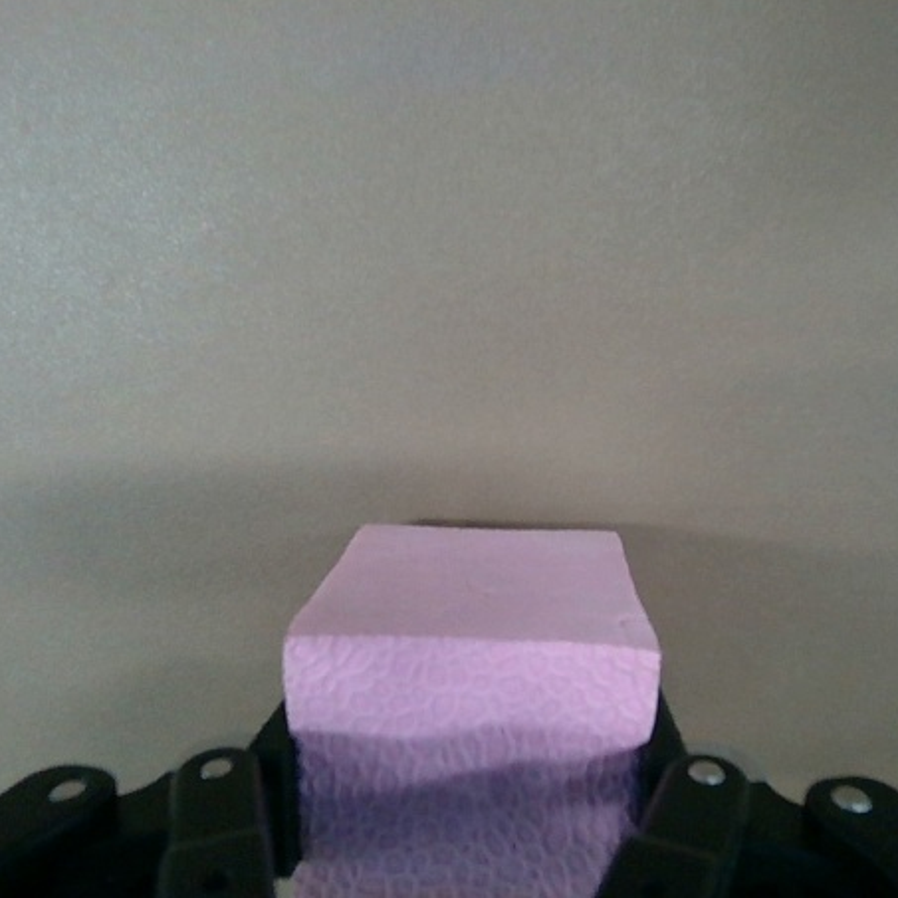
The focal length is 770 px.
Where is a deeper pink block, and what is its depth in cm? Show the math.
Position in the image: (472, 669)
Endpoints: (288, 711), (653, 711)
Size in pixels = 653 − 288 = 365 px
Real size ≈ 5.6 cm
Distance = focal length × real size ÷ size in pixels = 770 × 5.6 ÷ 365 = 11.8 cm
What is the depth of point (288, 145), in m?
0.177
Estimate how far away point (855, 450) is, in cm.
18.5
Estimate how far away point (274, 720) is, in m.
0.131
